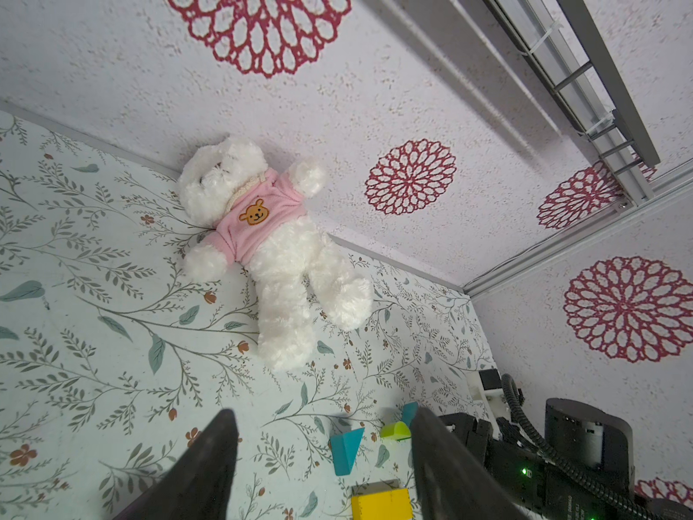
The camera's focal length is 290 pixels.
Input: How far are the pincers' tips from the triangle at (344, 441)?
1: 12.2 inches
2: 17.5 inches
3: 25.2 inches
4: 36.3 inches
Output: 1
